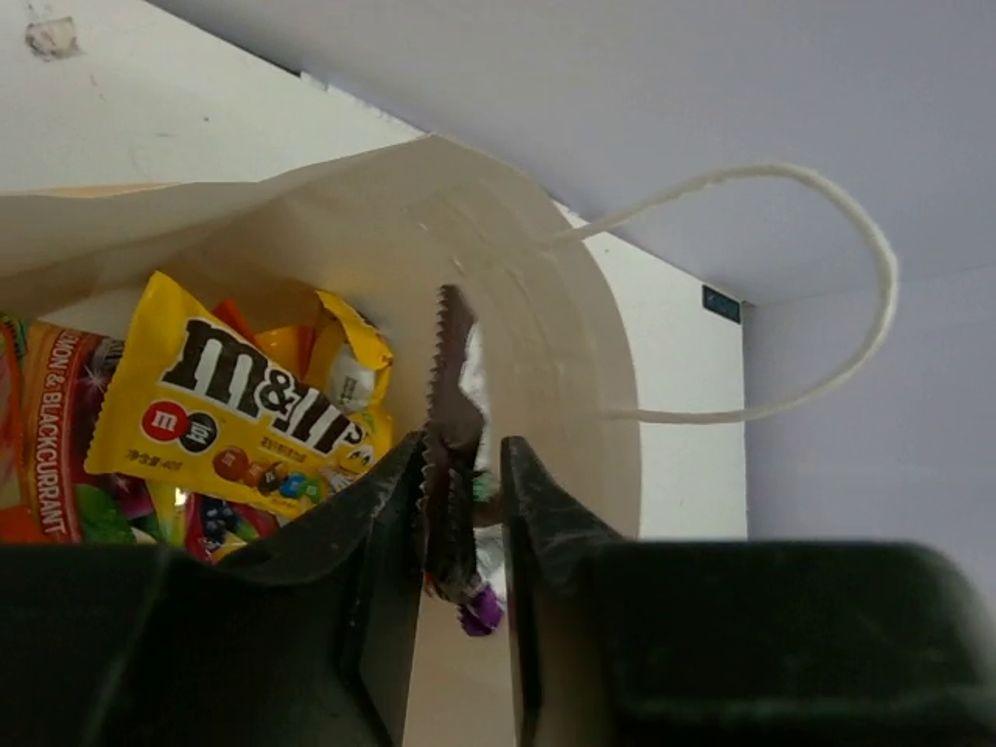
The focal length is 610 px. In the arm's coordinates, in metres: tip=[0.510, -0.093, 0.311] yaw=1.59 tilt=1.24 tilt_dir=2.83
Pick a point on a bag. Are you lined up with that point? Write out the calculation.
Bag: pixel (536, 302)
Spot straight below the gripper: (287, 469)
Gap right in the image ~ 0.068 m
Gap up in the image ~ 0.064 m
Image right, in the arm's axes = (cos(yaw), sin(yaw)) = (cos(1.59), sin(1.59)) = (-0.019, 1.000)
Image up, in the arm's axes = (-sin(yaw), cos(yaw)) = (-1.000, -0.019)
Move = gap right * image right + gap up * image up = 0.068 * (-0.019, 1.000) + 0.064 * (-1.000, -0.019) = (-0.065, 0.067) m
New position = tip + move = (0.510, -0.093) + (-0.065, 0.067) = (0.445, -0.026) m
Length of the move = sqrt((-0.065)**2 + 0.067**2) = 0.093 m
Lined up (within 0.02 m)? 0.093 >= 0.02, so no
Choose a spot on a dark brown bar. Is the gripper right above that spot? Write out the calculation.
Dark brown bar: pixel (452, 397)
Spot straight below the gripper: (287, 469)
Gap right in the image ~ -0.013 m (measured in the arm's xy plane; from this camera angle, the point appears right of the landing spot)
Gap up in the image ~ 0.009 m
Image right, in the arm's axes = (cos(yaw), sin(yaw)) = (cos(1.59), sin(1.59)) = (-0.019, 1.000)
Image up, in the arm's axes = (-sin(yaw), cos(yaw)) = (-1.000, -0.019)
Move = gap right * image right + gap up * image up = -0.013 * (-0.019, 1.000) + 0.009 * (-1.000, -0.019) = (-0.009, -0.013) m
New position = tip + move = (0.510, -0.093) + (-0.009, -0.013) = (0.501, -0.106) m
Length of the move = sqrt((-0.009)**2 + (-0.013)**2) = 0.016 m
Lined up (within 0.02 m)? 0.016 < 0.02, so yes
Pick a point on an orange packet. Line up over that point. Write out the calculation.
Orange packet: pixel (45, 452)
Spot straight below the gripper: (287, 469)
Gap right in the image ~ -0.072 m
Gap up in the image ~ 0.001 m
Image right, in the arm's axes = (cos(yaw), sin(yaw)) = (cos(1.59), sin(1.59)) = (-0.019, 1.000)
Image up, in the arm's axes = (-sin(yaw), cos(yaw)) = (-1.000, -0.019)
Move = gap right * image right + gap up * image up = -0.072 * (-0.019, 1.000) + 0.001 * (-1.000, -0.019) = (0.000, -0.072) m
New position = tip + move = (0.510, -0.093) + (0.000, -0.072) = (0.510, -0.165) m
Length of the move = sqrt(0.000**2 + (-0.072)**2) = 0.072 m
Lined up before moving (within 0.02 m)? 0.072 >= 0.02, so no
